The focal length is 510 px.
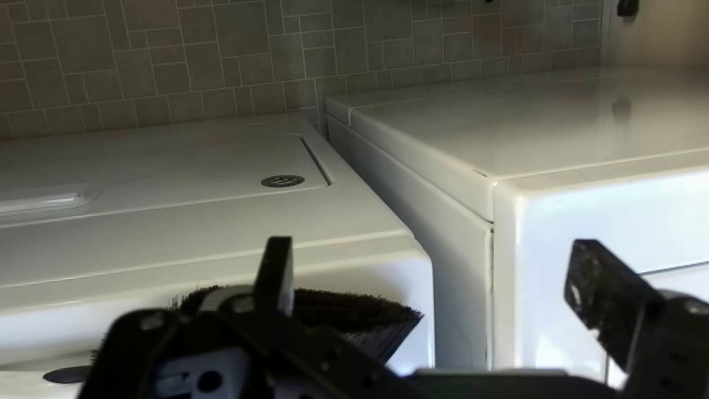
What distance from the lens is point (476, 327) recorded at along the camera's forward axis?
447 millimetres

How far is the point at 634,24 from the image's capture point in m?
1.26

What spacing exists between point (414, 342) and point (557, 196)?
0.489ft

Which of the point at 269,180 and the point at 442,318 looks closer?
the point at 442,318

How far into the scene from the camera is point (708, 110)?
0.60 meters

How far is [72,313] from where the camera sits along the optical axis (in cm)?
32.8

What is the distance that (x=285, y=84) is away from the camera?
4.046 ft

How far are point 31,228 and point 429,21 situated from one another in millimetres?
1035

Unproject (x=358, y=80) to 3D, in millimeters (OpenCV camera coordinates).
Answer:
(9, -293, 1265)

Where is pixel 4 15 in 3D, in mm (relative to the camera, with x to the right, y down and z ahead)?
(-761, -400, 1081)

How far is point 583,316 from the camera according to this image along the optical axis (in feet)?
0.50

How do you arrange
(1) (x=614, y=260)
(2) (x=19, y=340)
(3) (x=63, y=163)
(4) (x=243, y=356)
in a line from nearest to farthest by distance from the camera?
(4) (x=243, y=356) < (1) (x=614, y=260) < (2) (x=19, y=340) < (3) (x=63, y=163)

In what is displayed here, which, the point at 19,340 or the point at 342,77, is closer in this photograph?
the point at 19,340

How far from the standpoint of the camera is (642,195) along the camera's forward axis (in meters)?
0.40

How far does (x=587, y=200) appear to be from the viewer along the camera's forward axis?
1.266 ft

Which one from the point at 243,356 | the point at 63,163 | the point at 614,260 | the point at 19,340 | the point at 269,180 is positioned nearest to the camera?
the point at 243,356

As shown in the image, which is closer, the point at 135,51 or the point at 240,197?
the point at 240,197

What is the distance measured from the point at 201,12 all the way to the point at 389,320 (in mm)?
1031

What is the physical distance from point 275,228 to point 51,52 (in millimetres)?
979

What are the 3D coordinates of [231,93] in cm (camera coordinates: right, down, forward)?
(-29.6, -25.3, 121.4)

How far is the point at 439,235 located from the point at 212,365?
0.41 meters

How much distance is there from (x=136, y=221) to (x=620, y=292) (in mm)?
444

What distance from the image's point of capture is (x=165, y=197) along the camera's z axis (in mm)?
557
